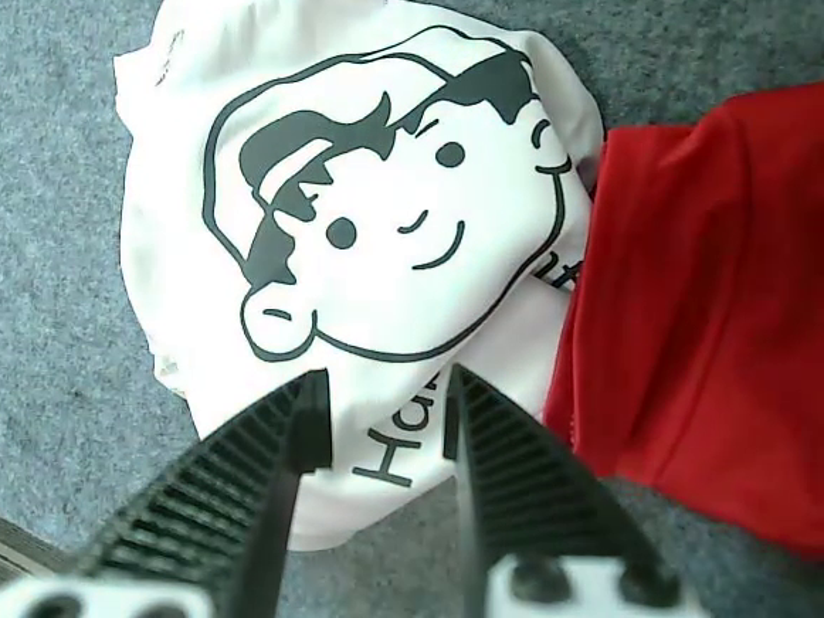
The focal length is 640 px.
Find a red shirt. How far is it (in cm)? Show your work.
Pixel: (687, 391)
Edge pixels: (684, 126), (684, 503)
Size in the image = 503 - 126 = 377 px
Physical size ~ 12.6 cm
Depth = focal length * physical size / size in the image = 640 * 12.6 / 377 = 21.4 cm
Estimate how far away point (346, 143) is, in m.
0.22
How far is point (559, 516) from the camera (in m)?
0.09
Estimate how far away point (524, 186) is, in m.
0.19
